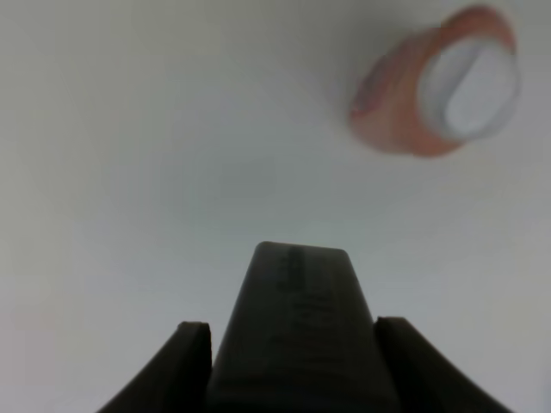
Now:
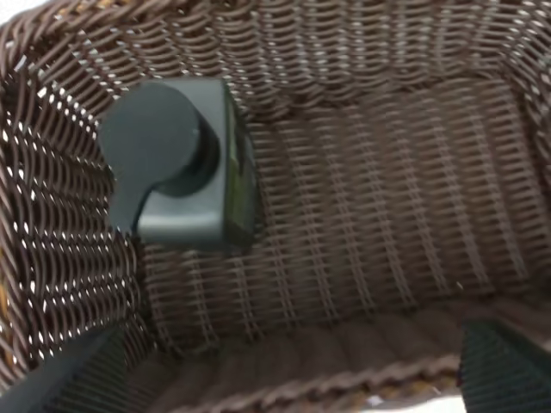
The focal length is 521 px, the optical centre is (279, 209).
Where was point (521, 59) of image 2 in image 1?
out of view
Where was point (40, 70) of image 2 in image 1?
out of view
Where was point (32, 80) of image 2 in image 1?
out of view
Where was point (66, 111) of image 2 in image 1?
out of view
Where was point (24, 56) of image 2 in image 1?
out of view
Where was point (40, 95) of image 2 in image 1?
out of view
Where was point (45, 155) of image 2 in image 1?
out of view
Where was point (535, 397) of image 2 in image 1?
on the gripper
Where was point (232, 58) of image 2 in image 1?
out of view
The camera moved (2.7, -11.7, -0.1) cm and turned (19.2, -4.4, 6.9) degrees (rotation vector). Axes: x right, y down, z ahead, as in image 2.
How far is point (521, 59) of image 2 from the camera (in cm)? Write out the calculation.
In image 1: out of view, so can't triangulate
Estimated depth ~ 29.1 cm
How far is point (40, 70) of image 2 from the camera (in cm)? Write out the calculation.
In image 1: out of view, so can't triangulate
Estimated depth ~ 24.8 cm
